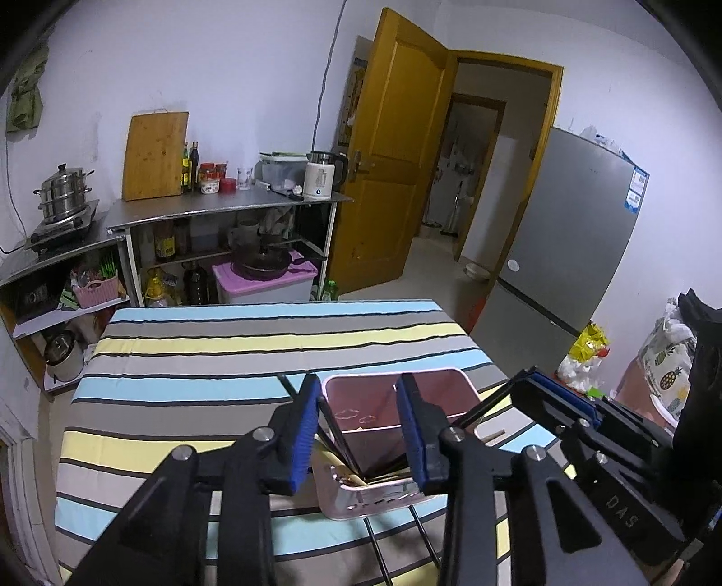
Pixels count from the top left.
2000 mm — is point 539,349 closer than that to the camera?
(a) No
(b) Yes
b
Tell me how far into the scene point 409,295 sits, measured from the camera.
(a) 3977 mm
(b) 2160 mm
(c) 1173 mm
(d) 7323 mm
b
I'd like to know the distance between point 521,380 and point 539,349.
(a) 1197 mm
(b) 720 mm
a
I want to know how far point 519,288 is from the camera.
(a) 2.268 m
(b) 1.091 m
b
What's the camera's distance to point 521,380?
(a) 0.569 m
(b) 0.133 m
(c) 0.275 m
b
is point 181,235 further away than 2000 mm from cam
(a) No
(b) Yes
a
